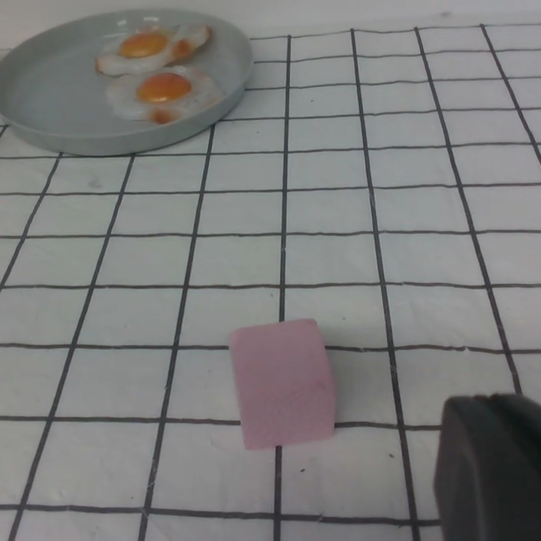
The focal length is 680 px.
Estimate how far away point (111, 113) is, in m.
0.468
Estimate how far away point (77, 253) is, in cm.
36.7
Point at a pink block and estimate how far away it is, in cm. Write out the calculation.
Pixel: (280, 361)
Edges: (275, 323), (293, 442)
Size in pixels = √((293 − 275)² + (442 − 323)²) = 120 px
True size ≈ 4.7 cm
Distance = focal length × true size / size in pixels = 680 × 4.7 / 120 = 26.6 cm
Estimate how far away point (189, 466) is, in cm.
26.6
